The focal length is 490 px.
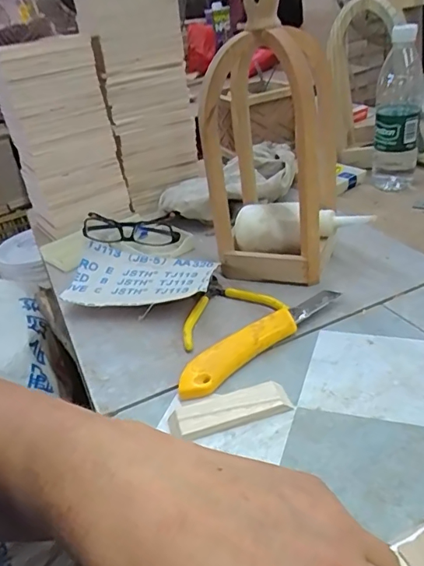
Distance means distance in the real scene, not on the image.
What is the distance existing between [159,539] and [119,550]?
1.5 cm

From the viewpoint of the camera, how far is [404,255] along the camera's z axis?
56.4cm

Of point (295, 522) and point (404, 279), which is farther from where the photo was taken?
point (404, 279)

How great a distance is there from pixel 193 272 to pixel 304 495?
14.59 inches

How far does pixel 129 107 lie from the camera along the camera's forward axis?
2.463 ft

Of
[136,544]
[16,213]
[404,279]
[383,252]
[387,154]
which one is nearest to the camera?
[136,544]

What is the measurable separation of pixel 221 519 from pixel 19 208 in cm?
219.2

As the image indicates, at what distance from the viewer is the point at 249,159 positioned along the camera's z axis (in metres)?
0.603

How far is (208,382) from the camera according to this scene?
0.412 metres

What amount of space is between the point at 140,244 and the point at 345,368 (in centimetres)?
33.5

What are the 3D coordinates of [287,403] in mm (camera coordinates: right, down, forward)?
(61, 97, 393)

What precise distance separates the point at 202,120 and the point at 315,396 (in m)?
0.282

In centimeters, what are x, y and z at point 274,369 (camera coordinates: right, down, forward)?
(5.6, 7.7, 43.7)

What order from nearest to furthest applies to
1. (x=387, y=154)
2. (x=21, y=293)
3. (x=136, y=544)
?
(x=136, y=544)
(x=387, y=154)
(x=21, y=293)

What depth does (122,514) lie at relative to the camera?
0.177 meters

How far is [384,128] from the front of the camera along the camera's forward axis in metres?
0.707

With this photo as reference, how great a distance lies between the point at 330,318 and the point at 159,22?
0.518 meters

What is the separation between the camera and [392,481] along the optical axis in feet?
1.057

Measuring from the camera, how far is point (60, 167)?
0.732m

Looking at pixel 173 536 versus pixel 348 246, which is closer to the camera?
pixel 173 536

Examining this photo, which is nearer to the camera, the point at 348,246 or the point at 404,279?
the point at 404,279

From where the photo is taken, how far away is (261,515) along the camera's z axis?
0.186m

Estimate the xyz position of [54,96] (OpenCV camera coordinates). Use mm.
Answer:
(-222, -263, 701)
